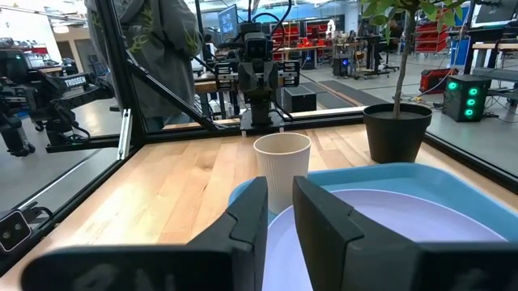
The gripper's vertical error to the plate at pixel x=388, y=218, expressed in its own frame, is 16.7 centimeters down.
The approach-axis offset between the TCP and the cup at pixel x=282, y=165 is 21.2 centimeters.
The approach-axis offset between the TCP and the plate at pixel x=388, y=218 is 20.6 centimeters.
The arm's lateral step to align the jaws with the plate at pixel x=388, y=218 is 17.1 centimeters right.
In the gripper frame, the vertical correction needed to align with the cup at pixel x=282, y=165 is 8.8 centimeters down.
